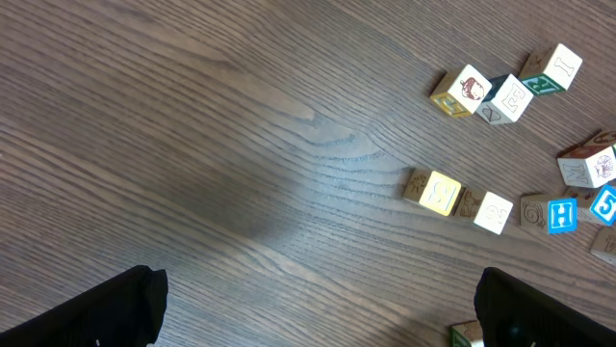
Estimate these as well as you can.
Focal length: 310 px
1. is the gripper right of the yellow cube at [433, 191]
no
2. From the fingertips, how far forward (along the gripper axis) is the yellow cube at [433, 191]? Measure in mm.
158 millimeters
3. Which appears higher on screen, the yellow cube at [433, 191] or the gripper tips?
the yellow cube at [433, 191]
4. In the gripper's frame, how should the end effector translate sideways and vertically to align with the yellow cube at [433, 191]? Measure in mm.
104 millimeters to the right, 55 millimeters down
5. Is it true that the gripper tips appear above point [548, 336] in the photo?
yes
